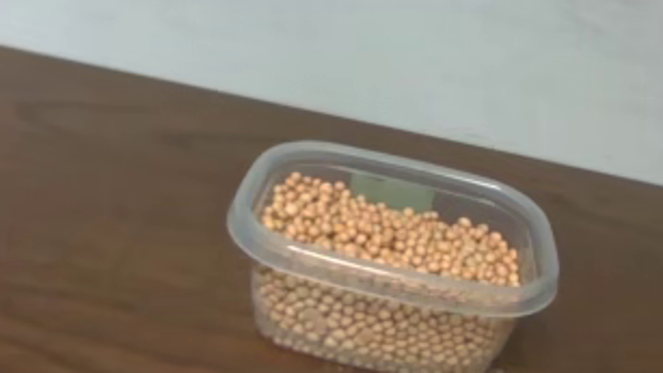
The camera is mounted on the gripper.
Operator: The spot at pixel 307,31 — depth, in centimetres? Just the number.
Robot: 59.0
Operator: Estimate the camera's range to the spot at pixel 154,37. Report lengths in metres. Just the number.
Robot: 0.607
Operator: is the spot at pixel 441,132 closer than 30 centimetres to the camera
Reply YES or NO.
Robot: NO
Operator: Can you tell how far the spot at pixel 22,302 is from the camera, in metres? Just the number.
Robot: 0.357
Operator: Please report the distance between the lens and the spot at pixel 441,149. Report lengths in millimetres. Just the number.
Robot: 596
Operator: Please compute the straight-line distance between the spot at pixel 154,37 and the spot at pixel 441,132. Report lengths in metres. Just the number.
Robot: 0.253
